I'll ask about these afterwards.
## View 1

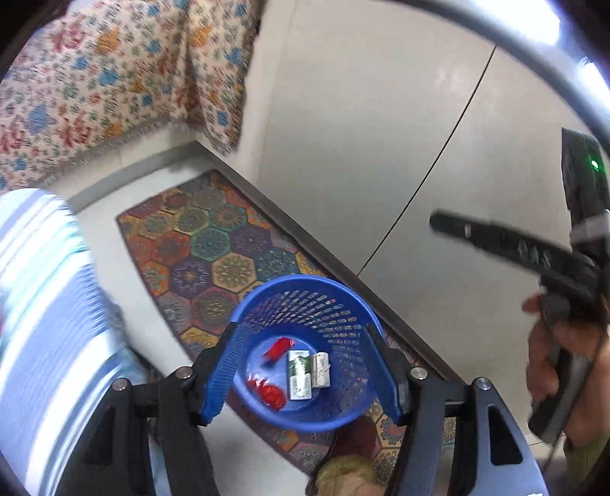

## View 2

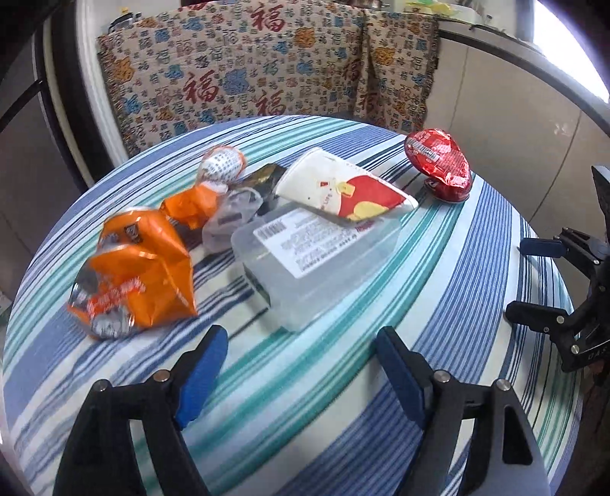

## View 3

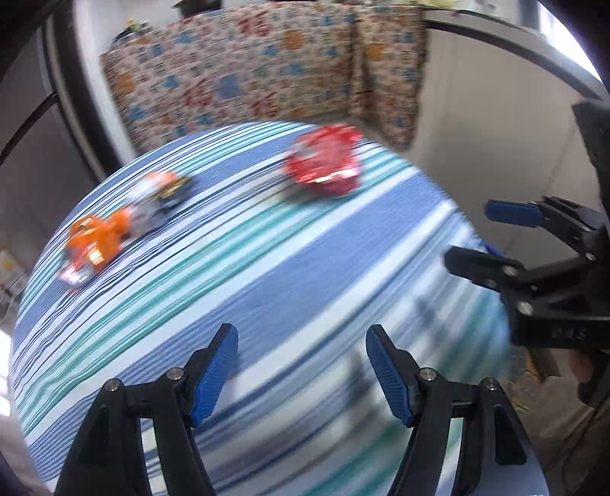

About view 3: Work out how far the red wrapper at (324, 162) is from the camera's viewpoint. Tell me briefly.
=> About 19.9 cm from the camera.
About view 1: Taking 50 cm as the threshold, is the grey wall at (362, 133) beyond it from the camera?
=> No.
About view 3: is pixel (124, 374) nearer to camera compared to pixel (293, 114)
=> Yes.
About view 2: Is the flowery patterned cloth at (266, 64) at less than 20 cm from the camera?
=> No.
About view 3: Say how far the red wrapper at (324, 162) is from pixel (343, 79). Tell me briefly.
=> approx 89.0 cm
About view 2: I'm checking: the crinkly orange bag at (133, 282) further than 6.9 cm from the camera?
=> Yes.
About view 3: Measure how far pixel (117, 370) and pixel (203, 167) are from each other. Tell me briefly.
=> Best guess: 26.9 cm.
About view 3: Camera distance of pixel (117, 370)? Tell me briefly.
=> Roughly 12.5 cm from the viewpoint.
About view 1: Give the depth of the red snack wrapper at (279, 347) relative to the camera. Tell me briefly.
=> It's about 52.0 cm away.
